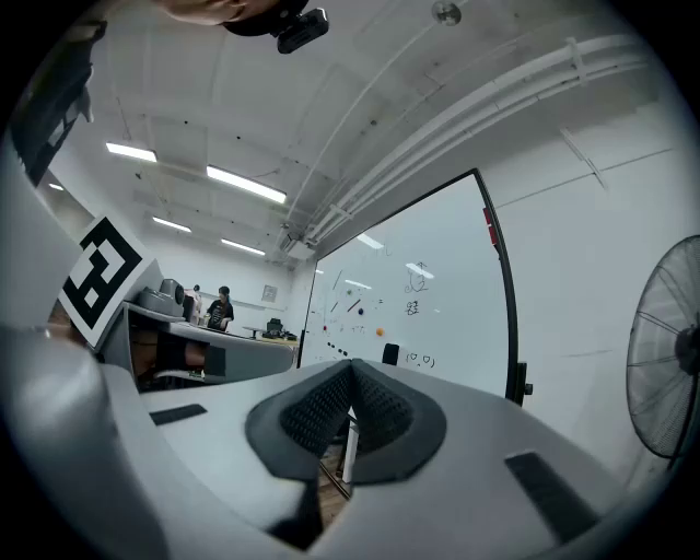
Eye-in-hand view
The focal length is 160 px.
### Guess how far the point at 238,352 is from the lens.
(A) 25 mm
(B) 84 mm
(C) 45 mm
B

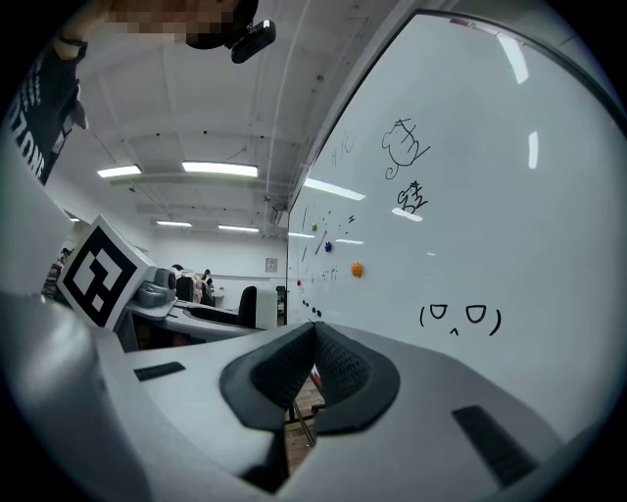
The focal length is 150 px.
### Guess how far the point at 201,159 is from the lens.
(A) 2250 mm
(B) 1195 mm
A

